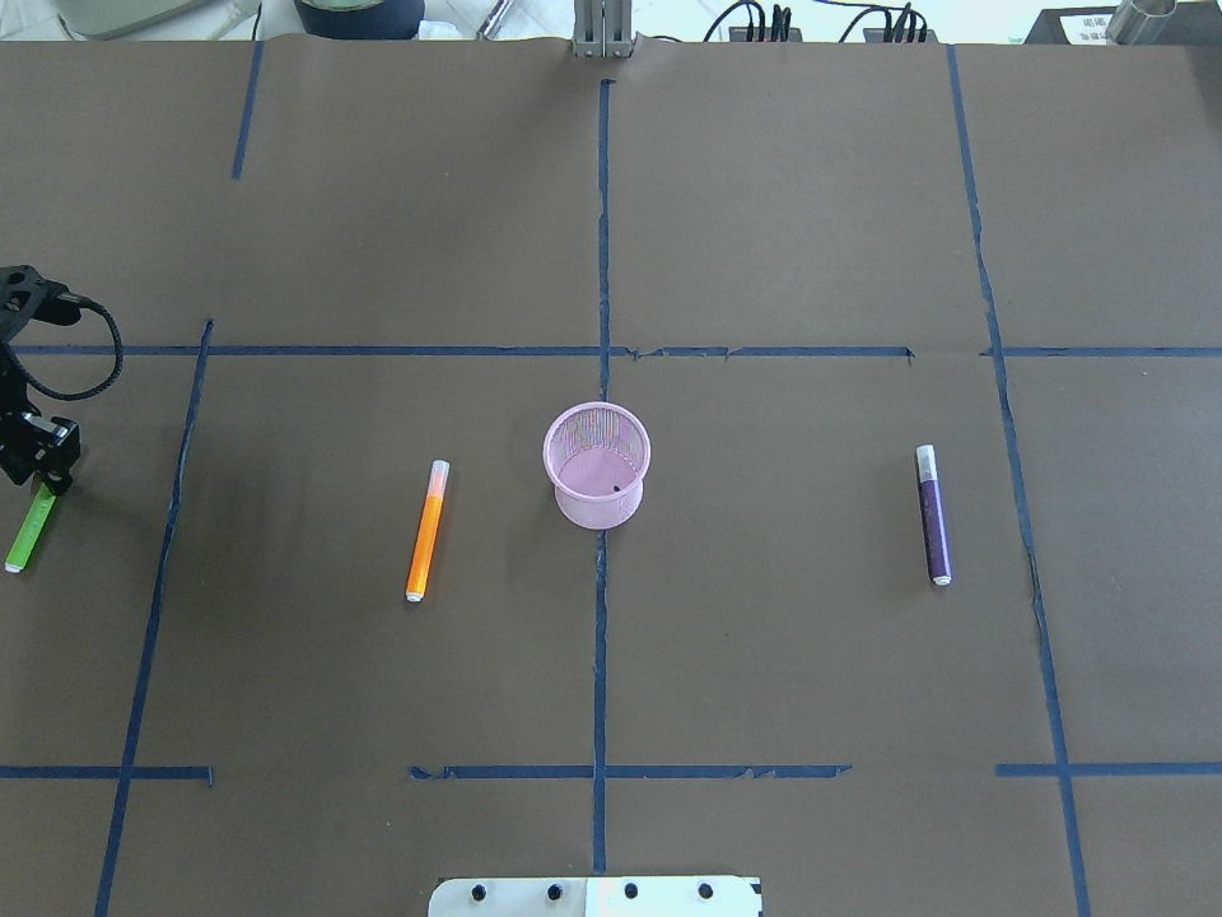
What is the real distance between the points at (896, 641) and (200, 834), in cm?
61.6
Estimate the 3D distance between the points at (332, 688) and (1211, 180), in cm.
105.4
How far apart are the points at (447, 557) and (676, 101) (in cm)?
58.0
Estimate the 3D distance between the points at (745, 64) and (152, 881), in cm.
100.3
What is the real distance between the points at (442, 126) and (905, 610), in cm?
70.6
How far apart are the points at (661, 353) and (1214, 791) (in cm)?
62.3
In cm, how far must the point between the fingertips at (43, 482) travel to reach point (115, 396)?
10.2
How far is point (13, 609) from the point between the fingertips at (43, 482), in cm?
11.9
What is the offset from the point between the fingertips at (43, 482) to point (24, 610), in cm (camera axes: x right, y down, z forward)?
0.8, 11.4, -3.8
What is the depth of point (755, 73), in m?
1.03
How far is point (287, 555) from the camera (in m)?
0.82
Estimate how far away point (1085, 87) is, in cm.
102.4
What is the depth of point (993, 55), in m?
1.04
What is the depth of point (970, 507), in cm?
84.4
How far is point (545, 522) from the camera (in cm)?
83.1
